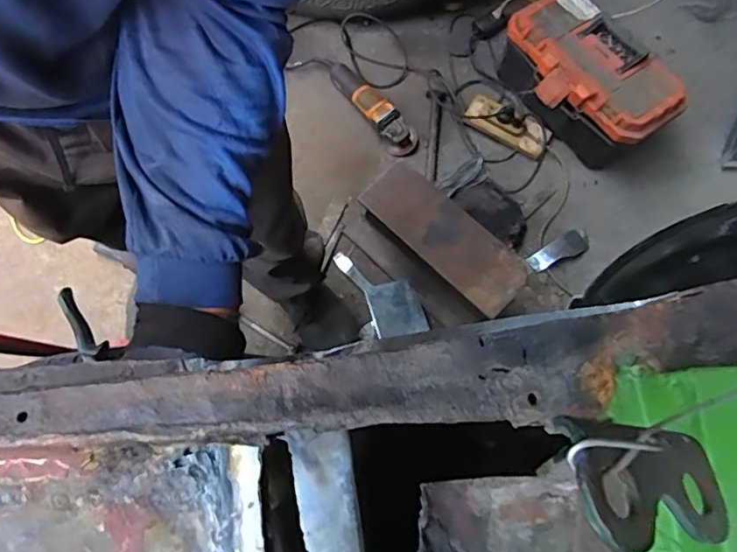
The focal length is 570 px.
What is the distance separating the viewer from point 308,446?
0.33m

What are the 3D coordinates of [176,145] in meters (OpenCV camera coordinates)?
(-0.125, -0.085, 0.349)

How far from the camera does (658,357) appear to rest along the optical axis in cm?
28.5

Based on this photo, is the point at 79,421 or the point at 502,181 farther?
the point at 502,181

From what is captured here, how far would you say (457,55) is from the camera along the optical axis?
4.792 ft

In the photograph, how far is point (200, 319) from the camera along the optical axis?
0.38 metres

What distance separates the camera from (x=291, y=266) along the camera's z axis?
3.360ft

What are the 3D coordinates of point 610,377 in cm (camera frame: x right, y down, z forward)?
(10.7, 4.4, 28.3)

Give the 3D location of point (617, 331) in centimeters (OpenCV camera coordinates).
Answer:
(11.4, 2.4, 28.8)

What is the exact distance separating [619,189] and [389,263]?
0.58 metres

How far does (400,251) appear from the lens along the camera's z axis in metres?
1.31

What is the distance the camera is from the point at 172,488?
1.005ft

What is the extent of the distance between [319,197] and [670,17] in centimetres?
107.3

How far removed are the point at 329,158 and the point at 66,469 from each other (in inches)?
44.09

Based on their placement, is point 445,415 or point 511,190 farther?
point 511,190

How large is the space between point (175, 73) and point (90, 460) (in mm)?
227

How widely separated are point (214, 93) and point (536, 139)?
1170 mm

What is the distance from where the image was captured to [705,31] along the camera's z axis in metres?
1.53

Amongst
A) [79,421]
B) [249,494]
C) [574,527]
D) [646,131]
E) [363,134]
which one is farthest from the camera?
[363,134]

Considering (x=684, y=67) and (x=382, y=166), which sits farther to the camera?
(x=684, y=67)

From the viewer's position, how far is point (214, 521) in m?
0.31

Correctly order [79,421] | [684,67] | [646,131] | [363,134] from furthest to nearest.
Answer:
[684,67] > [363,134] > [646,131] > [79,421]

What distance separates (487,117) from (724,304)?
1.18 meters
